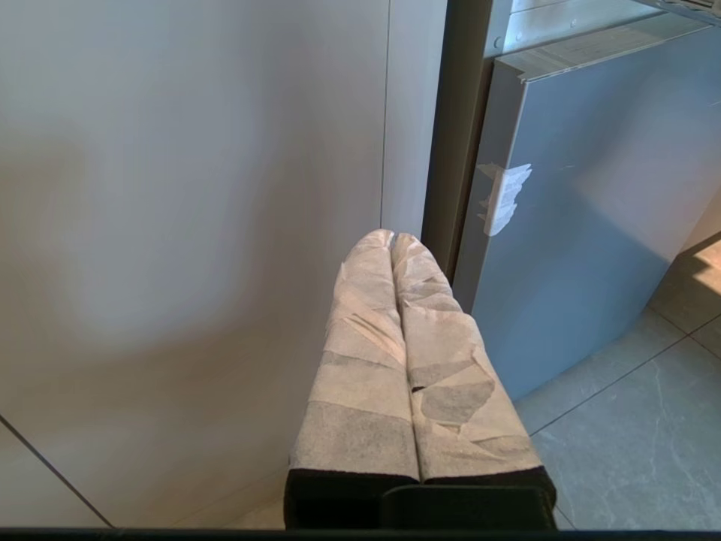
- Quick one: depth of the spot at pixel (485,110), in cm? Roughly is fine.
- 54 centimetres
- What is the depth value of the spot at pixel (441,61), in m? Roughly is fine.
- 0.52 metres
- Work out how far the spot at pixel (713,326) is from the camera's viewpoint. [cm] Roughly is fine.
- 124 centimetres
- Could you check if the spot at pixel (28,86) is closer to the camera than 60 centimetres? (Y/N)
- Y
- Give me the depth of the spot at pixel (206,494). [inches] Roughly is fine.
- 31 inches
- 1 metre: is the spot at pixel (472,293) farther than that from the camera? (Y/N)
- N
